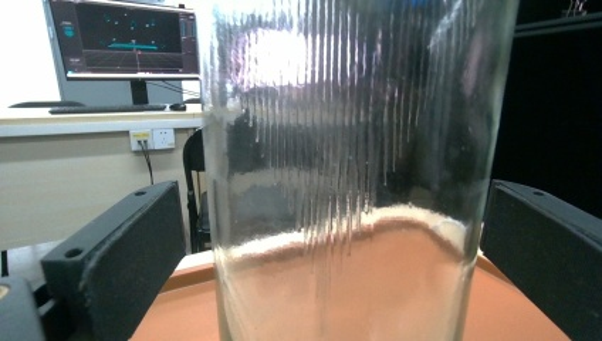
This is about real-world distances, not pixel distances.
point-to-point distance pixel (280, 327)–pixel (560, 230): 6.5 cm.
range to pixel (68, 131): 114.0 cm.
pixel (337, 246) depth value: 6.2 cm.
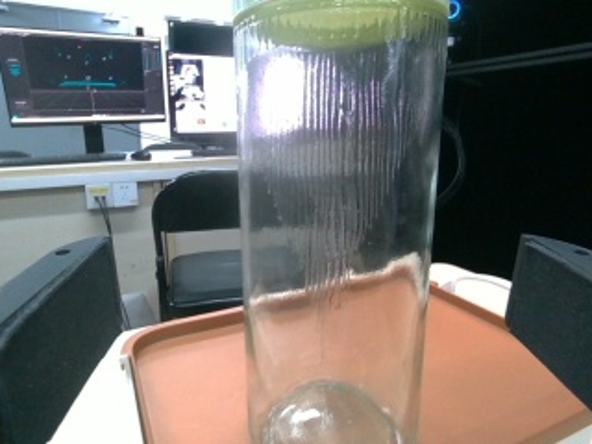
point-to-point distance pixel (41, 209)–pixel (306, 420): 138.7 cm.
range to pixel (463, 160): 151.8 cm.
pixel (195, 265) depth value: 137.1 cm.
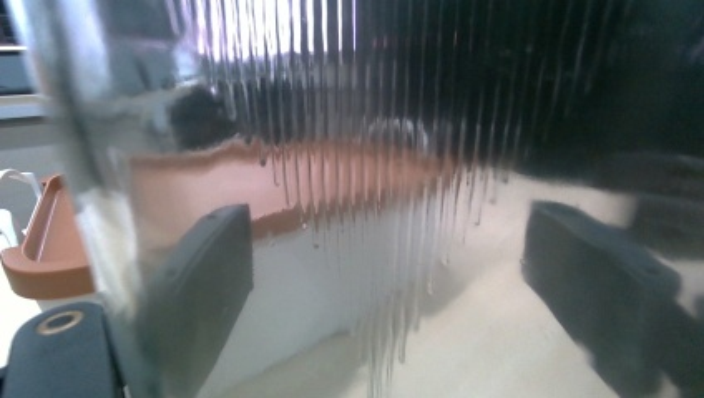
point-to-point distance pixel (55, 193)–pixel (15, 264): 12.3 cm.
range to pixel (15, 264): 13.9 cm.
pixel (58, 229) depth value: 18.5 cm.
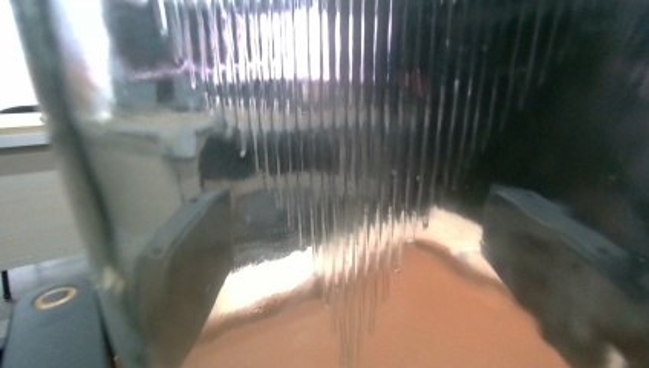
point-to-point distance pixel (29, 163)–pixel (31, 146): 5.7 cm.
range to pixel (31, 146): 108.3 cm.
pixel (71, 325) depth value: 5.8 cm.
